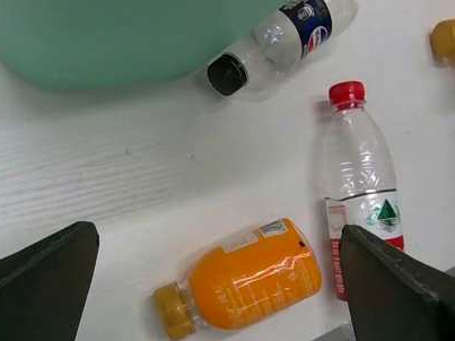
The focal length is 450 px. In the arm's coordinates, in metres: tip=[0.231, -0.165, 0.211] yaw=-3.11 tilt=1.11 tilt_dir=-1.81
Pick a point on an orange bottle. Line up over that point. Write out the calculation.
Orange bottle: pixel (261, 270)
Spot straight below the gripper: (101, 245)
Gap right in the picture ≈ 0.098 m
Gap up in the picture ≈ -0.017 m
Picture right, in the arm's axes = (cos(yaw), sin(yaw)) = (cos(-3.11), sin(-3.11)) = (-1.000, -0.032)
Picture up, in the arm's axes = (-sin(yaw), cos(yaw)) = (0.032, -1.000)
Move = gap right · picture right + gap up · picture up = 0.098 · (-1.000, -0.032) + (-0.017) · (0.032, -1.000) = (-0.099, 0.014) m
New position = tip + move = (0.231, -0.165) + (-0.099, 0.014) = (0.132, -0.151) m
Length of the move = √((-0.099)² + 0.014²) = 0.100 m
Already lined up (within 0.02 m)? 0.100 ≥ 0.02, so no
